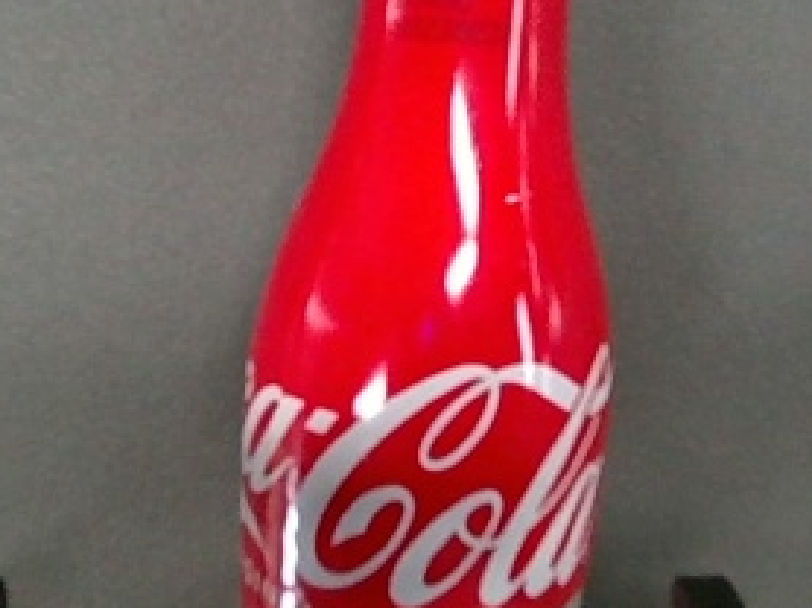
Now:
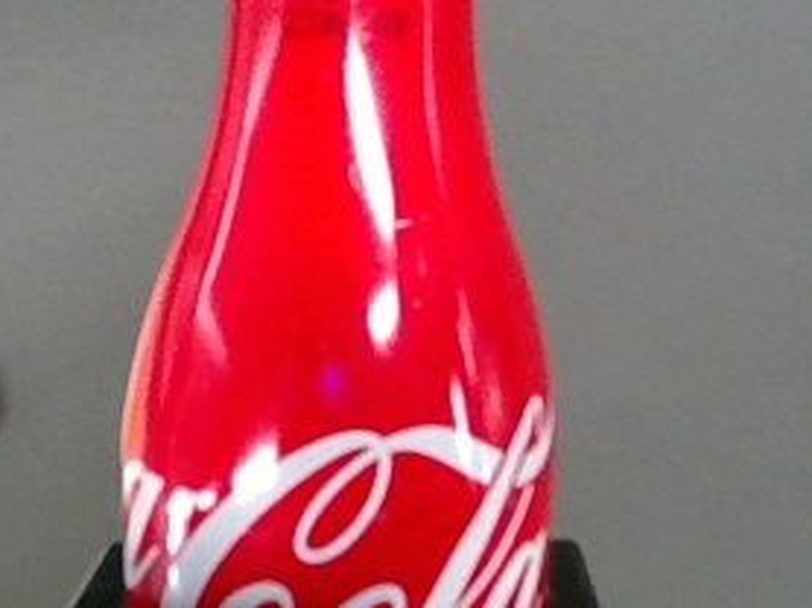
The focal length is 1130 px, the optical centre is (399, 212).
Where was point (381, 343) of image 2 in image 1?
moved
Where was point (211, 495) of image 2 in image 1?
moved
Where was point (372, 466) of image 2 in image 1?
moved
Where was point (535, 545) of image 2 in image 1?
moved
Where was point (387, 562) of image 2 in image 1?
moved
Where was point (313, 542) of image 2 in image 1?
moved
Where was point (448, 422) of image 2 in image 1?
moved
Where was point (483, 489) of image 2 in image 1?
moved
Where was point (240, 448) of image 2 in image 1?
moved
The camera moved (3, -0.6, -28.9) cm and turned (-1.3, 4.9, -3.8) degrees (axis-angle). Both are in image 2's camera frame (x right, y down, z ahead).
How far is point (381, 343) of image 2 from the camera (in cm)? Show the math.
In image 1: it moved, so can't triangulate
Depth ≈ 10.8 cm
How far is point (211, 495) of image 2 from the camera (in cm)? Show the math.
In image 1: it moved, so can't triangulate
Depth ≈ 11.0 cm
